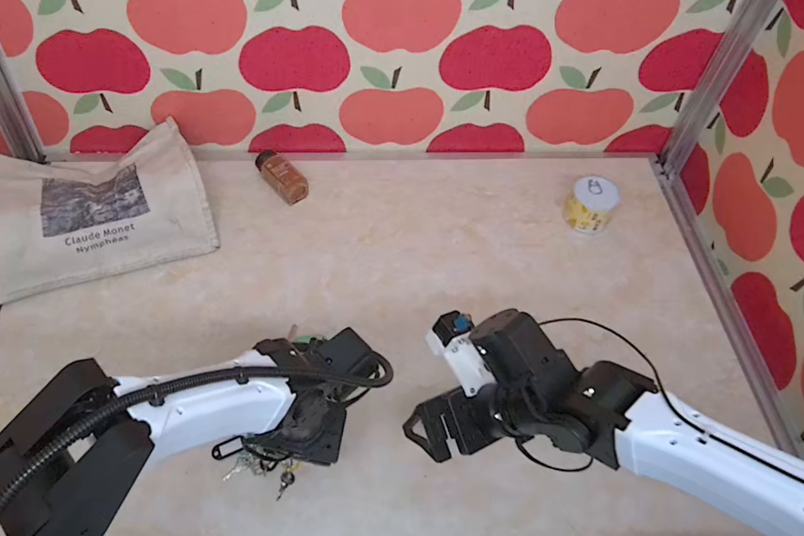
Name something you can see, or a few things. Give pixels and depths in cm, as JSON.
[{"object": "small amber bottle", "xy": [281, 174], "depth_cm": 116.2}]
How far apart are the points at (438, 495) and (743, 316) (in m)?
0.602
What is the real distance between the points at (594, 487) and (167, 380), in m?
0.616
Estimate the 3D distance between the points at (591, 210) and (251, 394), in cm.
73.2
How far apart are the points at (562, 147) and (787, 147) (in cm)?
36.5
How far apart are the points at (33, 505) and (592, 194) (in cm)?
95.0
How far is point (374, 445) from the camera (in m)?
0.896
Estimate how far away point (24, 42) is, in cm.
109.9
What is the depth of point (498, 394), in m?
0.700
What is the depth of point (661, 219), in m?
1.156
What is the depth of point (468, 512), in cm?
84.2
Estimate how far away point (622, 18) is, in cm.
106.4
